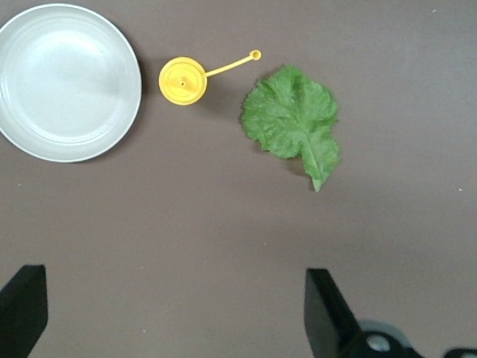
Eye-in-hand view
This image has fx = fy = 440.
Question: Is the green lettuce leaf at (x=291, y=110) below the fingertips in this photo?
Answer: no

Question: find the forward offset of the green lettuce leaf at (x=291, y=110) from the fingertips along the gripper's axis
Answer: 16.5in

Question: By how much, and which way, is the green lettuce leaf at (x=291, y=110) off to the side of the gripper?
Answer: right 4.8in

